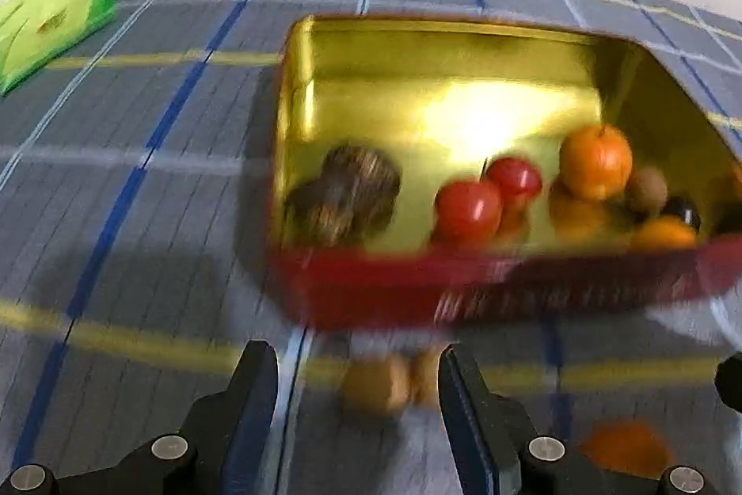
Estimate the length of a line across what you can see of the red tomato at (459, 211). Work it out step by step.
Actual size ~ 3.0 cm
Edge pixels: (435, 211), (501, 211)
Size in pixels = 501 - 435 = 66 px
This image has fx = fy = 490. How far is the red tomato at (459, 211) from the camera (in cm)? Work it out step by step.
Distance from the camera = focal length * actual size / size in pixels = 490 * 3.0 / 66 = 22.3 cm
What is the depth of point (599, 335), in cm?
19.1
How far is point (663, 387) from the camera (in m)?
0.174
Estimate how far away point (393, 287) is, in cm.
16.7
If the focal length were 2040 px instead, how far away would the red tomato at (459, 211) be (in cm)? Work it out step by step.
Distance from the camera = focal length * actual size / size in pixels = 2040 * 3.0 / 66 = 92.7 cm
